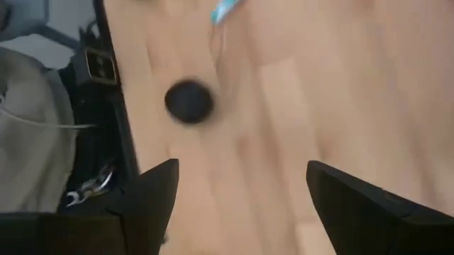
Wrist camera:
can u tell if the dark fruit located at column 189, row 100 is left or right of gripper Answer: Left
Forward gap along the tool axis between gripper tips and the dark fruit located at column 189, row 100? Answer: 15.2 cm
